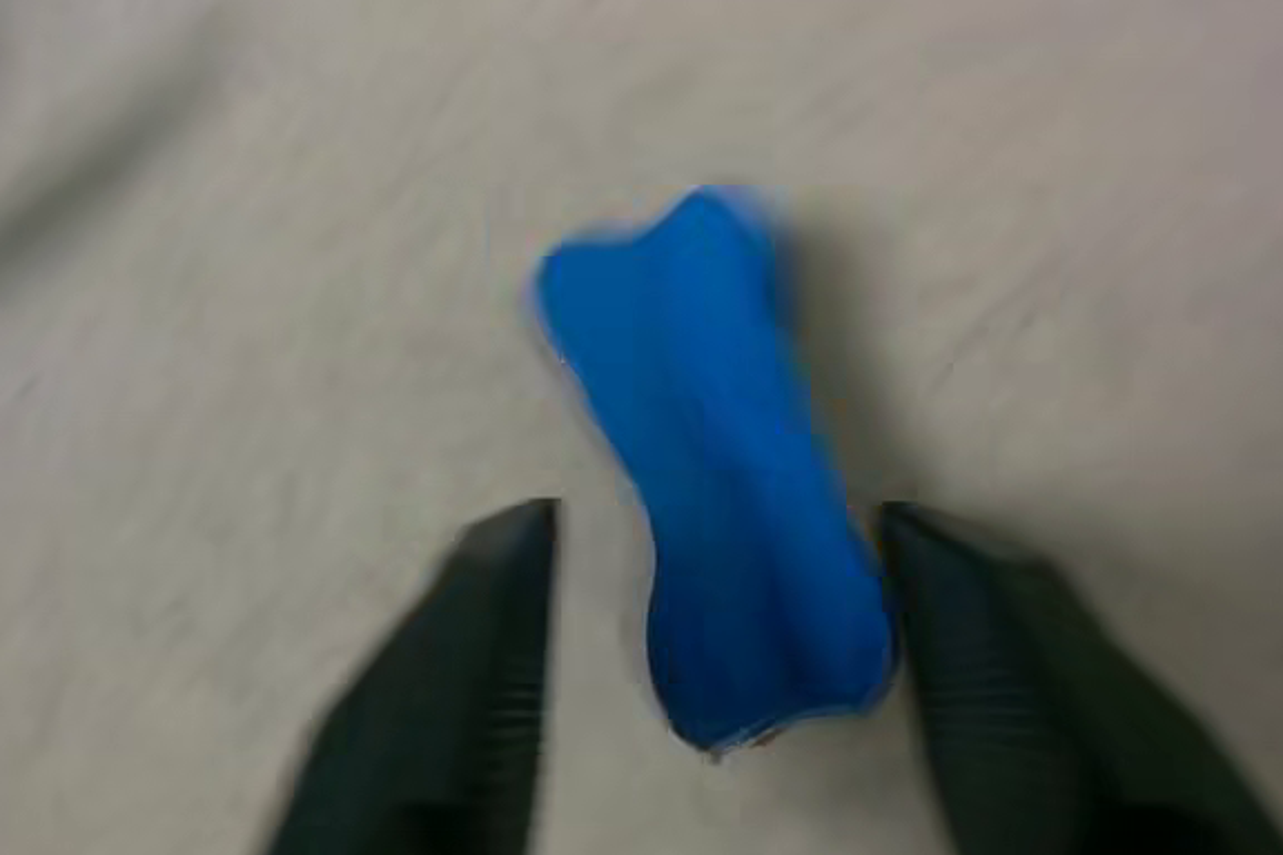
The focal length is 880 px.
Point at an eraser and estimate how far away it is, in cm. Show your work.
Position in the image: (711, 504)
Endpoints: (643, 227), (793, 722)
Size in pixels = √((793 − 643)² + (722 − 227)²) = 517 px
Actual size ≈ 7.0 cm
Distance from the camera = focal length × actual size / size in pixels = 880 × 7.0 / 517 = 11.9 cm
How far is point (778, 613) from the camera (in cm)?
10.3
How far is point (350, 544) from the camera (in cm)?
15.3
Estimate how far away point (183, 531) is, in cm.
15.9
